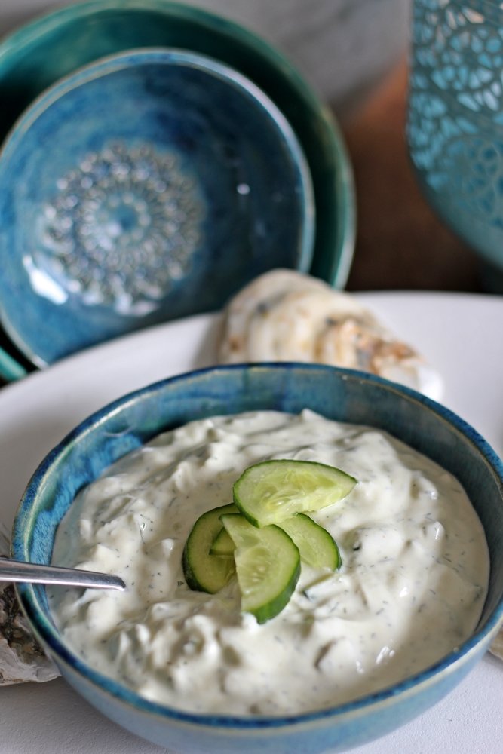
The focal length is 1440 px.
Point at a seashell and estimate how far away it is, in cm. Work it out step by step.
Pixel: (317, 331)
Endpoints: (228, 305), (439, 375)
Apparent span = √((439 - 228)² + (375 - 305)²) = 222 px
Physical span ≈ 7.7 cm
Depth = focal length · physical span / apparent span = 1440 · 7.7 / 222 = 49.9 cm
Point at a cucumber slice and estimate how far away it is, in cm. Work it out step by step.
Pixel: (289, 489)
Endpoints: (234, 498), (355, 480)
Apparent span = √((355 - 234)² + (498 - 480)²) = 122 px
Physical span ≈ 3.3 cm
Depth = focal length · physical span / apparent span = 1440 · 3.3 / 122 = 39.0 cm
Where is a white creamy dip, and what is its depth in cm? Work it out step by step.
Pixel: (326, 612)
Endpoints: (51, 594), (486, 561)
Apparent span = √((486 - 51)² + (594 - 561)²) = 436 px
Physical span ≈ 11.7 cm
Depth = focal length · physical span / apparent span = 1440 · 11.7 / 436 = 38.6 cm
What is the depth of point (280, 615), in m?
0.373
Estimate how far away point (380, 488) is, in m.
0.409
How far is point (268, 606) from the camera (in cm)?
36.7
